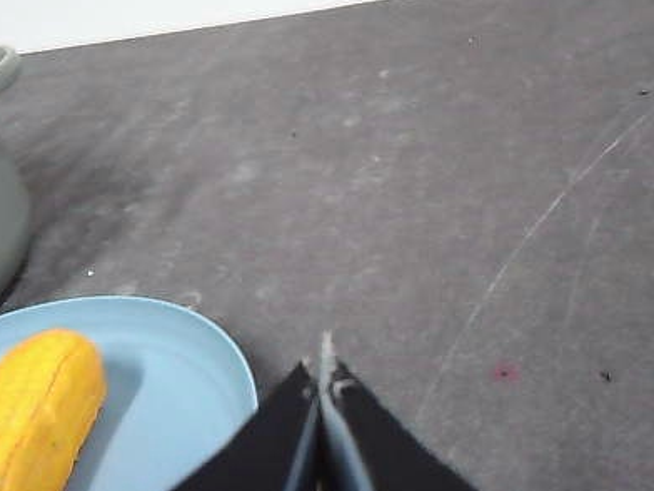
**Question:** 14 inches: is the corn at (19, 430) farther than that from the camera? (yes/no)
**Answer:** no

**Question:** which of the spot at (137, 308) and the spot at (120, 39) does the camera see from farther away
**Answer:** Probably the spot at (120, 39).

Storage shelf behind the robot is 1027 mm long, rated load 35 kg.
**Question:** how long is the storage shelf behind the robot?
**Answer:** 1027 mm

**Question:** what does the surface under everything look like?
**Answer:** It's a dark grey, scuffed surface with light scratches and a few small specks.

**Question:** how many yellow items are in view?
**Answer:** just one

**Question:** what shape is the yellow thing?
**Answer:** It's elongated with a rounded end.

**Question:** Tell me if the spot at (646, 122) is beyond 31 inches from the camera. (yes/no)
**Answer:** no

